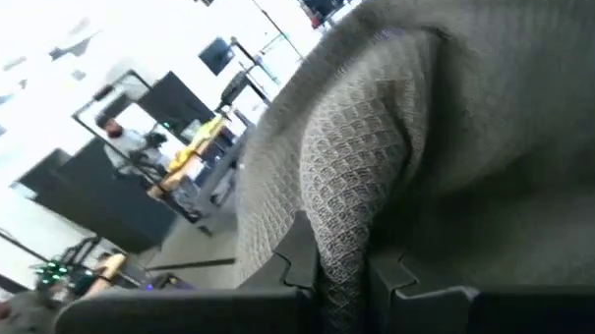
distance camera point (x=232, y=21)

Point (x=232, y=21) sits about 392.9 centimetres away.

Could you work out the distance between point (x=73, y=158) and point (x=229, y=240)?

Estimated: 206.7 centimetres.

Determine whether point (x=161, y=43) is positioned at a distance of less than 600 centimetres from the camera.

yes

